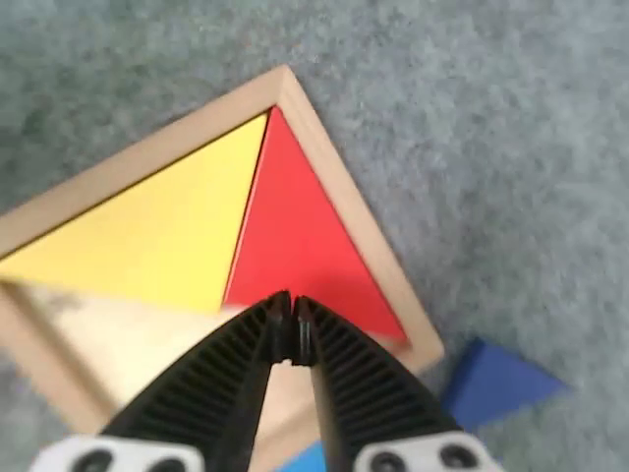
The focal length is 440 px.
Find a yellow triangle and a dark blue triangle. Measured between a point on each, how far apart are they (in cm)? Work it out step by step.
Yellow triangle: at (155, 245), depth ≈ 14.0 cm
Dark blue triangle: at (494, 383), depth ≈ 17.7 cm
Difference across the image ≈ 13.3 cm
Depth difference = 17.7 - 14.0 = 3.7 cm
Distance = √(difference across the image² + depth difference²) = √(13.3² + 3.7²) = 13.8 cm
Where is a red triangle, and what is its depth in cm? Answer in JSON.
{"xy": [296, 246], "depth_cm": 15.1}
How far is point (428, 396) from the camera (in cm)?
9.0
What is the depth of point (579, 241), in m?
0.19
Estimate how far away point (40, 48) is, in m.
0.14
